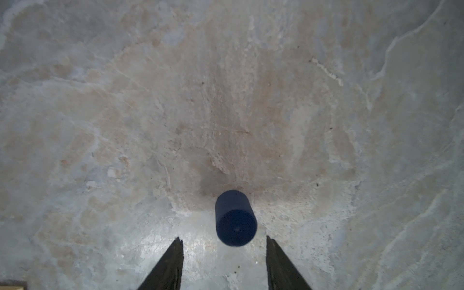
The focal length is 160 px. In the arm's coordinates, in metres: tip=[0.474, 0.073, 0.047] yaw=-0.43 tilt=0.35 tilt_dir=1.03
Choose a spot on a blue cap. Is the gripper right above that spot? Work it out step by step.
Blue cap: pixel (235, 218)
Going straight down, the gripper lands at: (221, 246)
Offset right in the picture ~ 0.008 m
Offset up in the picture ~ 0.017 m
Picture right, in the arm's axes = (cos(yaw), sin(yaw)) = (cos(-0.43), sin(-0.43)) = (0.909, -0.417)
Picture up, in the arm's axes = (-sin(yaw), cos(yaw)) = (0.417, 0.909)
Move = offset right * picture right + offset up * picture up = 0.008 * (0.909, -0.417) + 0.017 * (0.417, 0.909) = (0.014, 0.012) m
Target = tip + move = (0.474, 0.073) + (0.014, 0.012) = (0.488, 0.085) m
Length of the move = sqrt(0.014**2 + 0.012**2) = 0.018 m
Lined up (within 0.02 m)? 0.018 < 0.02, so yes
